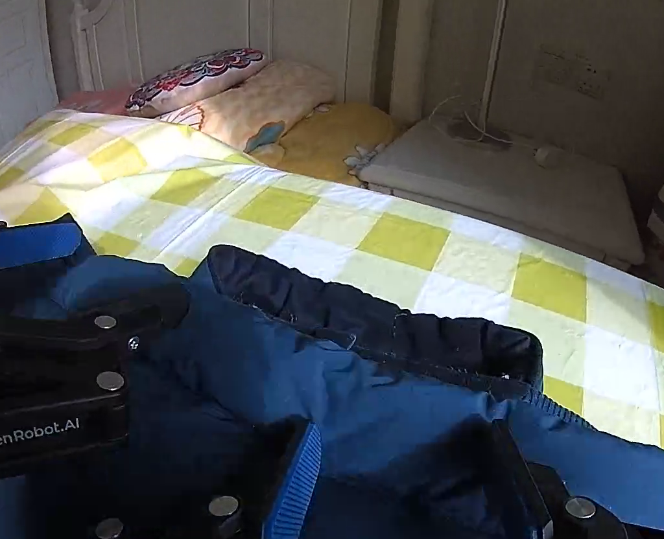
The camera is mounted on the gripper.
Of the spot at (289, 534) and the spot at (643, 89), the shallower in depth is the spot at (289, 534).
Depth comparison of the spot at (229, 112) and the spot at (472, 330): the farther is the spot at (229, 112).
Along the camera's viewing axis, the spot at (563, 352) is 21.0 cm out.
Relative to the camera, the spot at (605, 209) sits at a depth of 62.3 cm.
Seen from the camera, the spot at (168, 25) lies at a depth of 110.4 cm.
